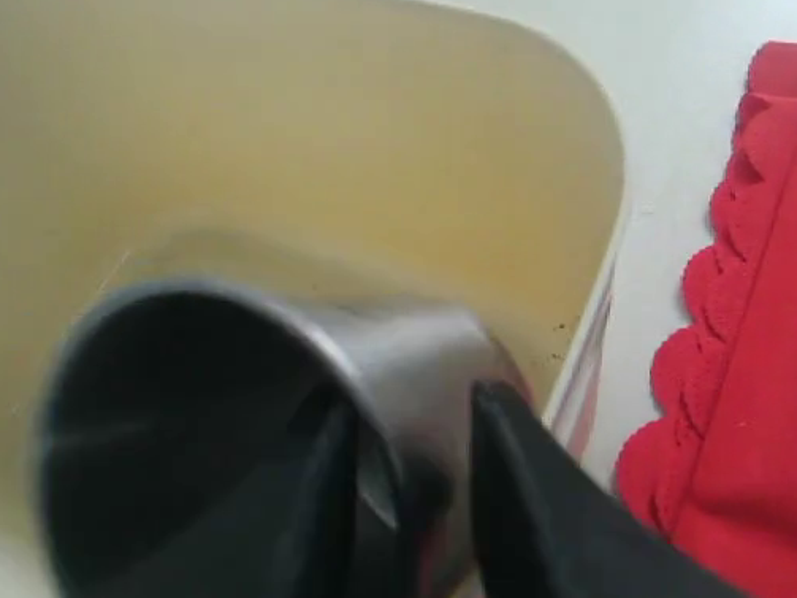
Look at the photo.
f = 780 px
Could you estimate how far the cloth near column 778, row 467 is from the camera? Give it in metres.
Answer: 0.256 m.
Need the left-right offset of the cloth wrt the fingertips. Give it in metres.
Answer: 0.118 m right.
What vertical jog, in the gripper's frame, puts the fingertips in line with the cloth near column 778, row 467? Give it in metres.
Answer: 0.090 m down.
